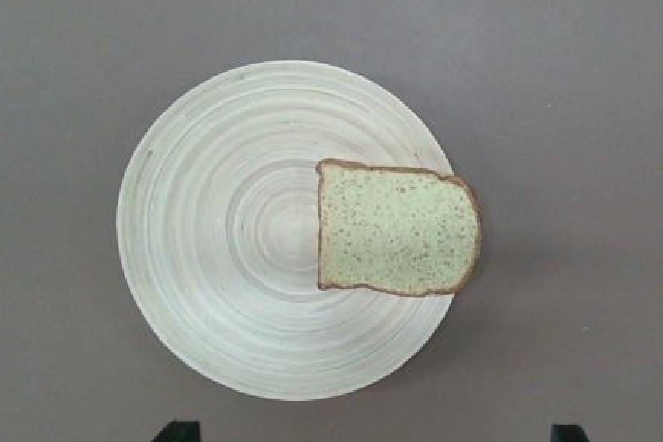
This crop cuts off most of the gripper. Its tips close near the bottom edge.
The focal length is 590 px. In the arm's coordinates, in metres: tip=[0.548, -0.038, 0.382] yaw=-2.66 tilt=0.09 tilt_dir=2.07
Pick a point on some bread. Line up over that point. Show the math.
Bread: at (399, 227)
Spot straight below the gripper: (403, 214)
Error right in the picture ≈ -0.003 m
Error up in the picture ≈ -0.012 m
Picture right, in the arm's axes = (cos(yaw), sin(yaw)) = (cos(-2.66), sin(-2.66)) = (-0.886, -0.463)
Picture up, in the arm's axes = (-sin(yaw), cos(yaw)) = (0.463, -0.886)
Move = error right * picture right + error up * picture up = -0.003 * (-0.886, -0.463) + (-0.012) * (0.463, -0.886) = (-0.003, 0.012) m
Goal = tip + move = (0.548, -0.038) + (-0.003, 0.012) = (0.545, -0.026) m
Distance to move = sqrt((-0.003)^2 + 0.012^2) = 0.012 m
Lined up to begin with (within 0.02 m)? 0.012 < 0.02, so yes
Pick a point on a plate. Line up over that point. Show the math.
Plate: at (216, 216)
Spot straight below the gripper: (403, 214)
Error right in the picture ≈ -0.169 m
Error up in the picture ≈ -0.005 m
Picture right, in the arm's axes = (cos(yaw), sin(yaw)) = (cos(-2.66), sin(-2.66)) = (-0.886, -0.463)
Picture up, in the arm's axes = (-sin(yaw), cos(yaw)) = (0.463, -0.886)
Move = error right * picture right + error up * picture up = -0.169 * (-0.886, -0.463) + (-0.005) * (0.463, -0.886) = (0.147, 0.083) m
Goal = tip + move = (0.548, -0.038) + (0.147, 0.083) = (0.695, 0.045) m
Distance to move = sqrt(0.147^2 + 0.083^2) = 0.169 m
Lined up to begin with (within 0.02 m)? 0.169 >= 0.02, so no
